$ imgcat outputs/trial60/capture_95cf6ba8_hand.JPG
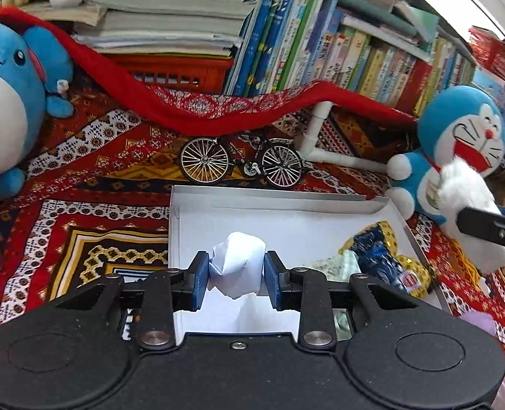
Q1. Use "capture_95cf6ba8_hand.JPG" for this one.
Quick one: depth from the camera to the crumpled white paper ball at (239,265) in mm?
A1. 133 millimeters

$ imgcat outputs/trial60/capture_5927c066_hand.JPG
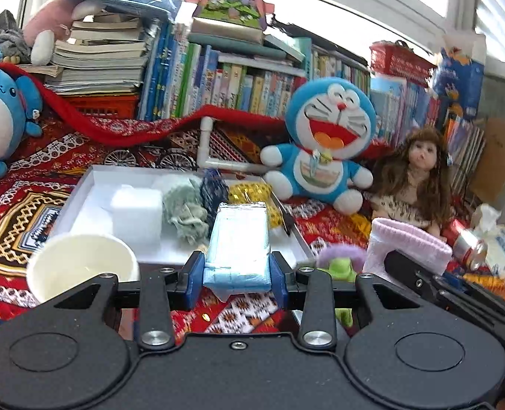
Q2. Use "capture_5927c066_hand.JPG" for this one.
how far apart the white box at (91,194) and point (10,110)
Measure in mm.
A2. 235 millimeters

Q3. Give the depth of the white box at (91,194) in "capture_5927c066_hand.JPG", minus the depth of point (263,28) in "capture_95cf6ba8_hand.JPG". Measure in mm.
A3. 65 millimeters

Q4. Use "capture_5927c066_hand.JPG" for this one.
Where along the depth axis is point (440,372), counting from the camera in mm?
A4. 42 millimeters

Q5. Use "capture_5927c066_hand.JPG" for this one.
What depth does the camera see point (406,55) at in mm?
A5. 628 millimeters

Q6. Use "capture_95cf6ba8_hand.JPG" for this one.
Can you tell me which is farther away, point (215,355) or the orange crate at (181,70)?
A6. the orange crate at (181,70)

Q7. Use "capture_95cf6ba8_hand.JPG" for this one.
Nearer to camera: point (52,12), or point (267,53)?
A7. point (52,12)

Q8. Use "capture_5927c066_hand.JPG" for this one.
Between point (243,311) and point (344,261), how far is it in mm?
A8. 115 millimeters

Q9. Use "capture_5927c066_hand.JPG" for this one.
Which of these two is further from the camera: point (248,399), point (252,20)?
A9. point (252,20)

